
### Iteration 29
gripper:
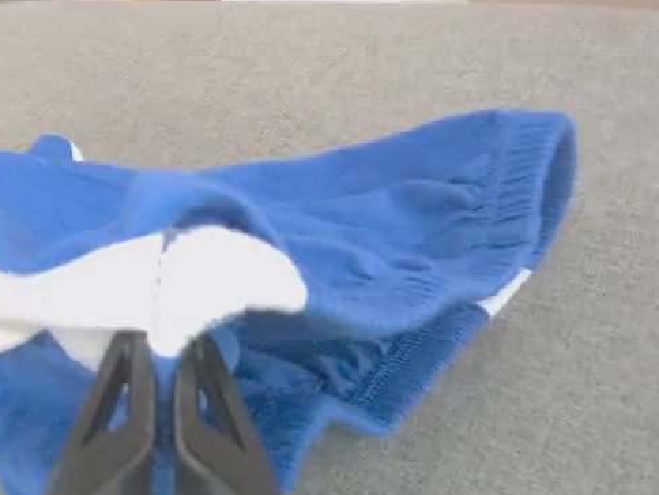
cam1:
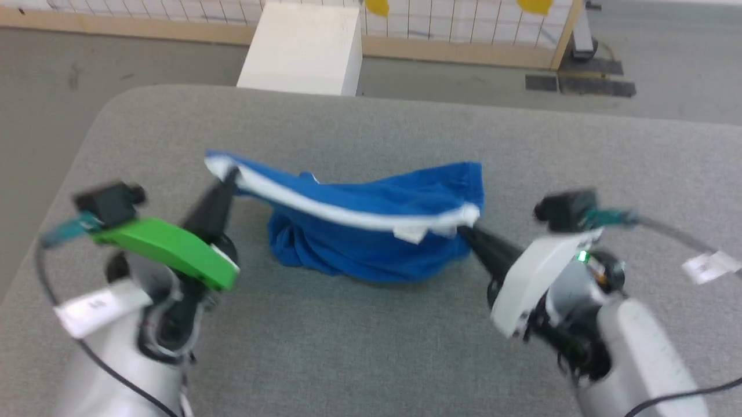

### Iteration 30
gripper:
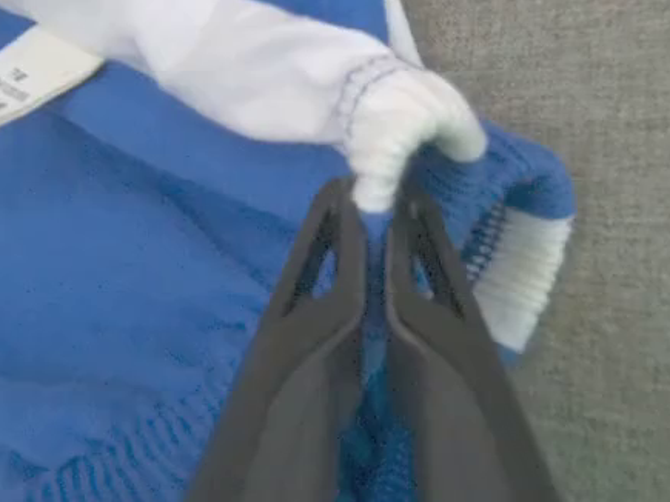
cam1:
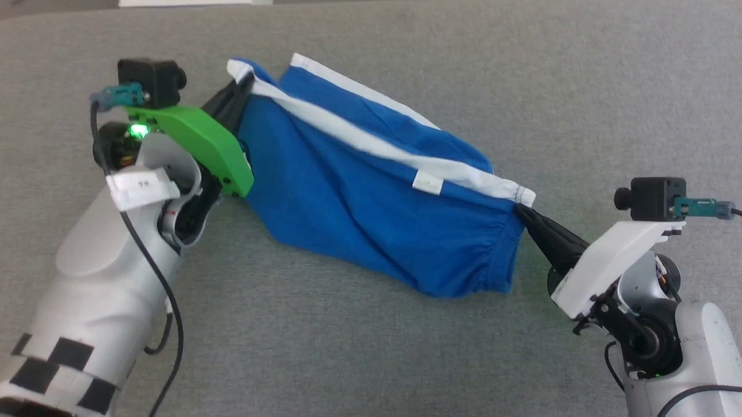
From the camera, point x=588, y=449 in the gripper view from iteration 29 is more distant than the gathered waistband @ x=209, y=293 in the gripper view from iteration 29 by 109 mm.
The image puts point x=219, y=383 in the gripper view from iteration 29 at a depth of 91 mm.
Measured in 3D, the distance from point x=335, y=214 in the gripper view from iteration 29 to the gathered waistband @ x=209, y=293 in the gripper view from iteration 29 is 117 mm.
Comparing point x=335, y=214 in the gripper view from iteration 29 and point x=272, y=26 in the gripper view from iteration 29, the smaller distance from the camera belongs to point x=335, y=214 in the gripper view from iteration 29.
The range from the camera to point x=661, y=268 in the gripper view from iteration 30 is 113 mm.
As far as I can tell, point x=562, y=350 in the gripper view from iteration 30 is 121 mm from the camera.
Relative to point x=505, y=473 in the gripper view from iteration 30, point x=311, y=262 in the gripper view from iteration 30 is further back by 25 mm.
